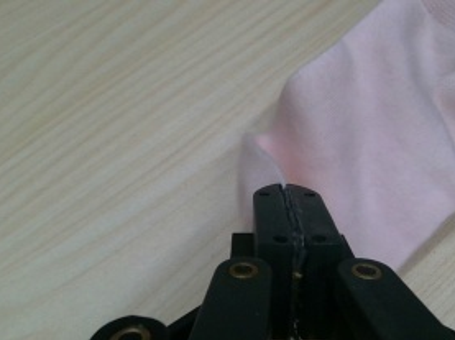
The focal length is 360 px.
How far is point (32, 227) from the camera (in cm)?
15.4
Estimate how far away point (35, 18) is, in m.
0.198
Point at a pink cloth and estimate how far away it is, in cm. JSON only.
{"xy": [416, 115], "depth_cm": 12.3}
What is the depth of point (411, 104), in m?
0.123
